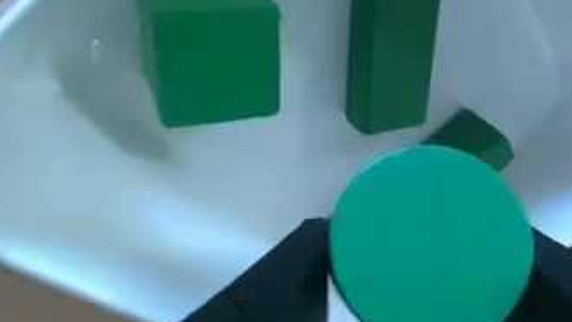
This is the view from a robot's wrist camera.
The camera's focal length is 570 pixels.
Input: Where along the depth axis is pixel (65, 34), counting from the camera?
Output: 16.0 centimetres
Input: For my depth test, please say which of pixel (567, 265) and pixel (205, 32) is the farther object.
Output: pixel (205, 32)
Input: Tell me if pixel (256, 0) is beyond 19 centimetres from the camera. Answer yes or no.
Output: no
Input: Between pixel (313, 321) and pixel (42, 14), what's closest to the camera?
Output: pixel (313, 321)
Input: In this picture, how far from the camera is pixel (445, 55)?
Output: 20.7 centimetres
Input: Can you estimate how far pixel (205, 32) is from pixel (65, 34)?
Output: 4.7 centimetres
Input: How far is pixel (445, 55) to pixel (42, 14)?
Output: 13.3 centimetres
